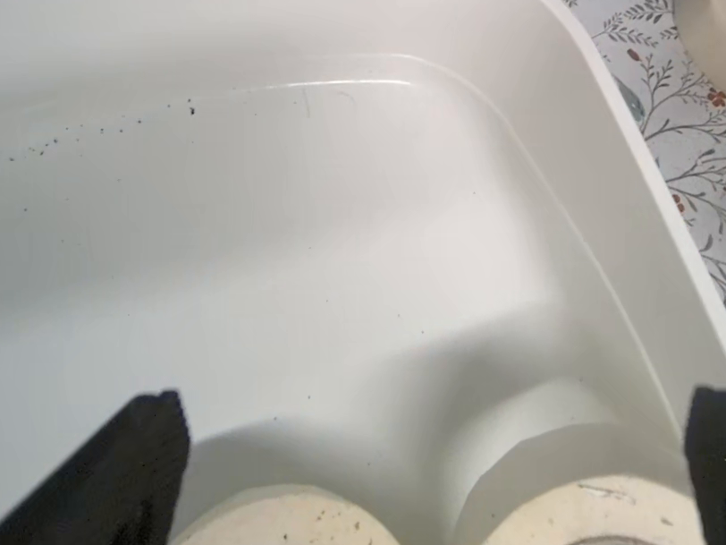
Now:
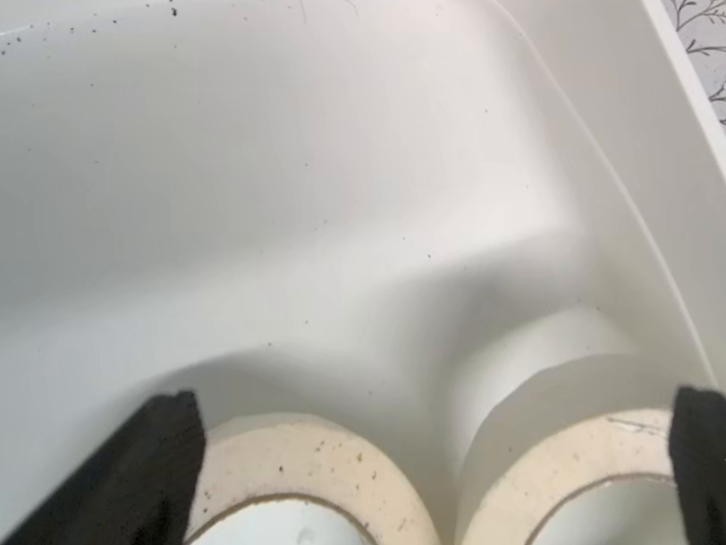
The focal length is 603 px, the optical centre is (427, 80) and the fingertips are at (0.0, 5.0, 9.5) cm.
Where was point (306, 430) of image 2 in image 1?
[308, 499]
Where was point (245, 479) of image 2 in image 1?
out of view
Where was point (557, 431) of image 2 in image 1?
[534, 497]
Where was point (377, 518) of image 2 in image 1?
out of view
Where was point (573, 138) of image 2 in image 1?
[553, 218]
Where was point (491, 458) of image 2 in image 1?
[476, 523]
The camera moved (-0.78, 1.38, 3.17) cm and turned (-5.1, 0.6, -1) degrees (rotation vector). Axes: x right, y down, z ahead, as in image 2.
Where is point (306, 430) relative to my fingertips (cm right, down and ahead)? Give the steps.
Match in image 1: (308, 499)
Lens distortion: small
With the camera's turn undone = (308, 499) rotated by (5.1, -0.6, 1) degrees = (302, 423)
Parallax in y = 423 - 430 = -7 px, too small to triangulate
Estimated depth: about 19.7 cm
Right of the camera: about -4.0 cm
Down from the camera: about 10.7 cm
From the fingertips = (right, down, depth) - fingertips = (-4.0, 10.7, 19.7) - (0.0, 5.0, 9.5) = (-4.0, 5.7, 10.2) cm
Is that point where the fingertips would close? no
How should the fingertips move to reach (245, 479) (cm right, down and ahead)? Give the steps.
Match in image 1: out of view, so can't triangulate
Estimated depth: about 18.8 cm
Right of the camera: about -5.7 cm
Down from the camera: about 11.6 cm
From the fingertips = (right, down, depth) - fingertips = (-5.7, 11.6, 18.8) - (0.0, 5.0, 9.5) = (-5.7, 6.6, 9.3) cm
Is that point where the fingertips would close? no
